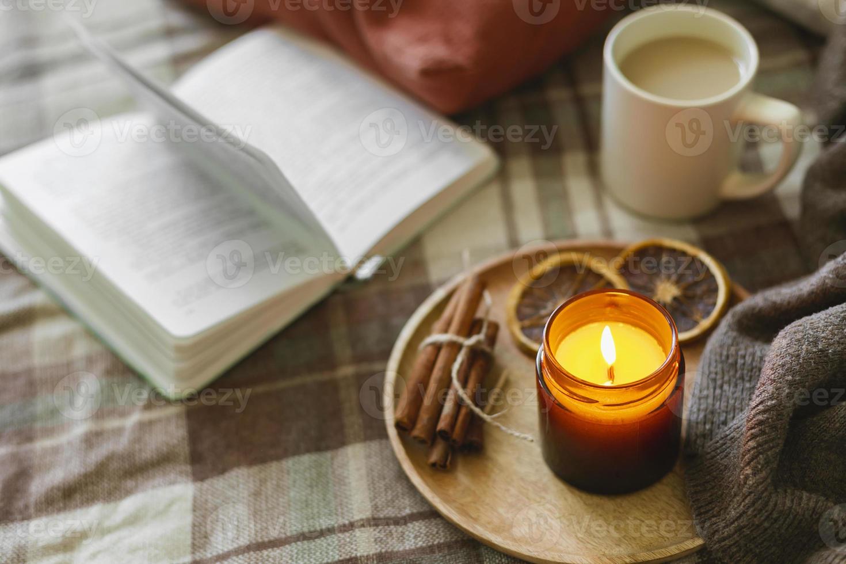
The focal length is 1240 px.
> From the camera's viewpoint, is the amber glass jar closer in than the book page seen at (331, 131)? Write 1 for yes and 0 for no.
1
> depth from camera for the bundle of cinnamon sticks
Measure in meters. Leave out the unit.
0.597
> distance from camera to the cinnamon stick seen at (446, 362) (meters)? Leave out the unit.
0.606
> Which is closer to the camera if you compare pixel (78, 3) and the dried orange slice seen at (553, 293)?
dried orange slice seen at (553, 293)
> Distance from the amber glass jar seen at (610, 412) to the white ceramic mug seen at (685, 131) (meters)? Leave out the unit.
0.180
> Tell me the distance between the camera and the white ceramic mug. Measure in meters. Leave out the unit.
0.634
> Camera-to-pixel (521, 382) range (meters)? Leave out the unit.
0.612
